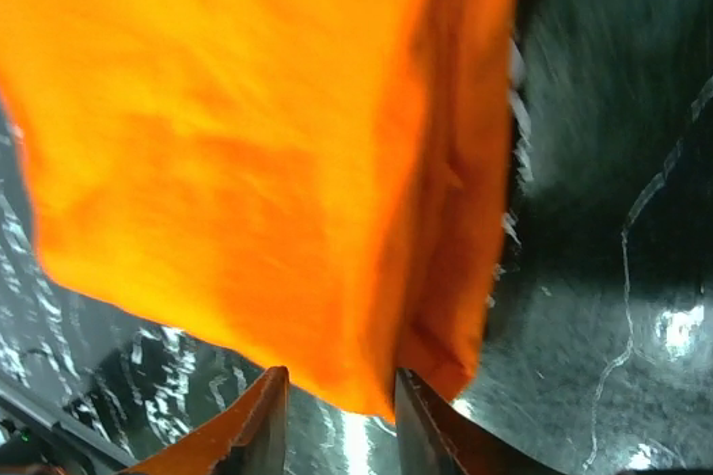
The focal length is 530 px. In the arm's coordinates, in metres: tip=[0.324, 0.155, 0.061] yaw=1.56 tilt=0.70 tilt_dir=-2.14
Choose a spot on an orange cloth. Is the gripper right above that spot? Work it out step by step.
Orange cloth: at (264, 160)
Going straight down, the gripper lands at: (386, 338)
Error right in the image: about -0.053 m
Error up in the image: about 0.047 m
Image right, in the arm's axes = (cos(yaw), sin(yaw)) = (cos(1.56), sin(1.56)) = (0.011, 1.000)
Image up, in the arm's axes = (-sin(yaw), cos(yaw)) = (-1.000, 0.011)
Move = error right * image right + error up * image up = -0.053 * (0.011, 1.000) + 0.047 * (-1.000, 0.011) = (-0.048, -0.052) m
Goal = tip + move = (0.324, 0.155) + (-0.048, -0.052) = (0.276, 0.103) m
Length of the move = sqrt((-0.048)^2 + (-0.052)^2) = 0.071 m
Lined up (within 0.02 m)? 0.071 >= 0.02, so no
